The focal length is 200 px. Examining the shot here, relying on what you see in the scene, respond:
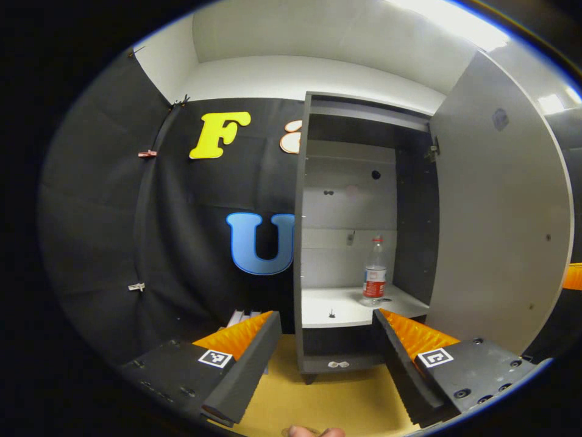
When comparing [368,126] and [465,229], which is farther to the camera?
[368,126]

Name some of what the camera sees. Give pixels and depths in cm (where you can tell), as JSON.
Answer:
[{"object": "bottle", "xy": [374, 272], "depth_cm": 48.0}, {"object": "open cabinet", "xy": [357, 241], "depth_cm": 67.5}, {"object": "cabinet door", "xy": [497, 205]}, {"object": "yellow-brown tabletop", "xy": [326, 400]}]

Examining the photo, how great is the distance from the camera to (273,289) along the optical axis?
82.7cm

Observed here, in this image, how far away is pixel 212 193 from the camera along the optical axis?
2.763 ft

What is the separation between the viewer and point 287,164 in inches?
34.41

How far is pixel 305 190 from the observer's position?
690 mm

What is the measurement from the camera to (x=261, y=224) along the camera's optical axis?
0.843 meters

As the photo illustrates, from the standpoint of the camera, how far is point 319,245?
2.234 ft

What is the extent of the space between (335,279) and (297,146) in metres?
0.696

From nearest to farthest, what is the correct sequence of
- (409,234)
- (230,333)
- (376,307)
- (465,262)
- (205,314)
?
(230,333)
(465,262)
(376,307)
(409,234)
(205,314)

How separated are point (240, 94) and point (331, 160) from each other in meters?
0.771

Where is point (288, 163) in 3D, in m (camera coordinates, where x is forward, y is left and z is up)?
(0.875, 0.018, 0.290)

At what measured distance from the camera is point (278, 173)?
86.8 cm

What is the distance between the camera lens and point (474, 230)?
0.265 m

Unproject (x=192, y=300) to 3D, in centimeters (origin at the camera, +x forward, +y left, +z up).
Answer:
(81.0, 51.6, -45.3)

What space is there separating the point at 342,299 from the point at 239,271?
48.1 cm

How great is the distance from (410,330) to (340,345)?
1.969ft

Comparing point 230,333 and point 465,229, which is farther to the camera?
point 465,229
